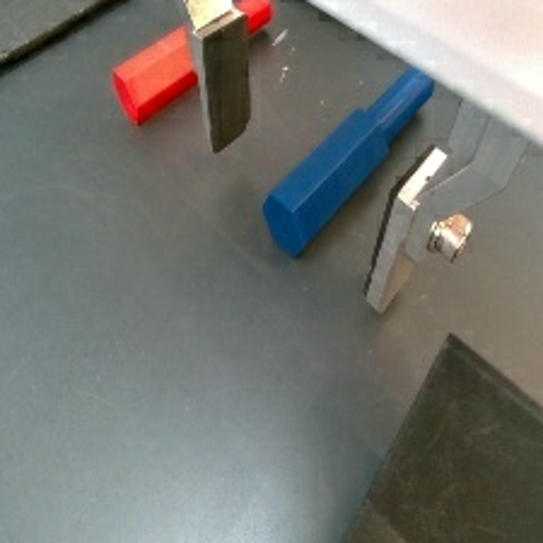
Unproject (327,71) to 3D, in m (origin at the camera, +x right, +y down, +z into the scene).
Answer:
(0.031, -0.085, 0.214)

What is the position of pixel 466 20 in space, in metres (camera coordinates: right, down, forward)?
(0.034, -0.032, 0.065)

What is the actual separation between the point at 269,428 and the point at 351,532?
34 mm

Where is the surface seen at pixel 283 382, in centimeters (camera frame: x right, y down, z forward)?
(0.4, 2.8, 12.7)

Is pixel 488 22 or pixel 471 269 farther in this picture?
pixel 471 269

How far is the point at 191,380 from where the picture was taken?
12.9cm

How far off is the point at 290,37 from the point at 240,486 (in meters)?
0.200

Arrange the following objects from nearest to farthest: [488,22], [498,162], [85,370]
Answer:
1. [488,22]
2. [498,162]
3. [85,370]

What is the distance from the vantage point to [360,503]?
0.108 m

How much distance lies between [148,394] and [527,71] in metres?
0.121

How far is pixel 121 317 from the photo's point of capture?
0.143 m

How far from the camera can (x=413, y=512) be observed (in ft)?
0.312

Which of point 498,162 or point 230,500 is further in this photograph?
point 230,500

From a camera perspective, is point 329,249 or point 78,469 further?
point 329,249

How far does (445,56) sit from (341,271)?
84 mm

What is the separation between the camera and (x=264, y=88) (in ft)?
0.687

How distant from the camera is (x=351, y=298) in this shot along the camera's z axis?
0.464 ft

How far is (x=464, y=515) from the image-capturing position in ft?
0.290

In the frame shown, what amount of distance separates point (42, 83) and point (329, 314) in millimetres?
207

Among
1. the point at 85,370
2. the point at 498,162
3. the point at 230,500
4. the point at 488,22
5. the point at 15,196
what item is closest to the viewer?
the point at 488,22

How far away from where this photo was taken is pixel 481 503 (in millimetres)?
86

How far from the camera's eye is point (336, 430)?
0.118 m

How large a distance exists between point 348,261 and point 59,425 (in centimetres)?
11.2
